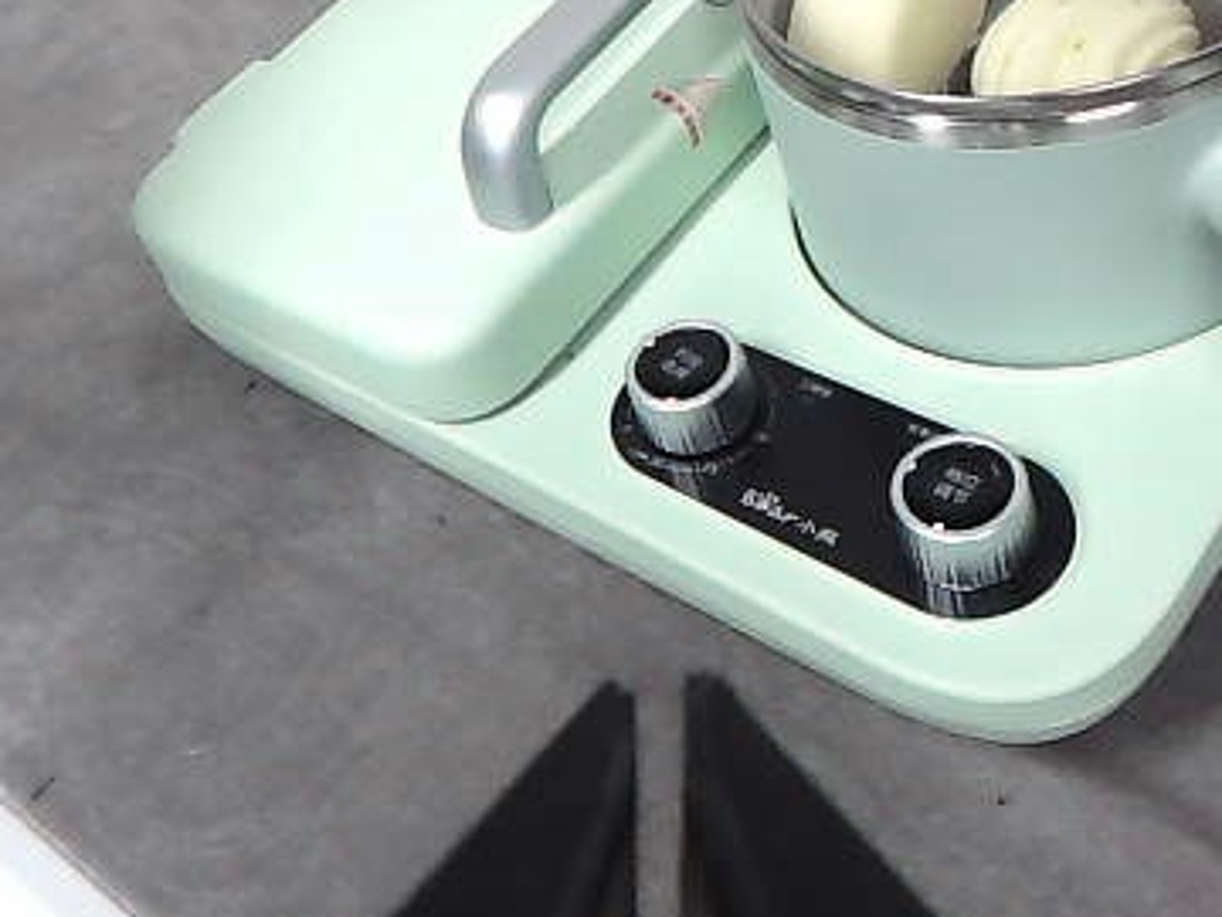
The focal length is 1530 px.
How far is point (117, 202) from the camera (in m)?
0.652
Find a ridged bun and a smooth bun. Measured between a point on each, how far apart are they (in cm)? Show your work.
Ridged bun: pixel (1091, 32), depth ~ 38.5 cm
Smooth bun: pixel (887, 1), depth ~ 41.1 cm
Difference across the image ~ 4.9 cm
Depth difference = 41.1 - 38.5 = 2.6 cm
Straight-line distance = sqrt(difference across the image**2 + depth difference**2) = sqrt(4.9**2 + 2.6**2) = 5.5 cm
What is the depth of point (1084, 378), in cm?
39.6
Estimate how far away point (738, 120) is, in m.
0.475
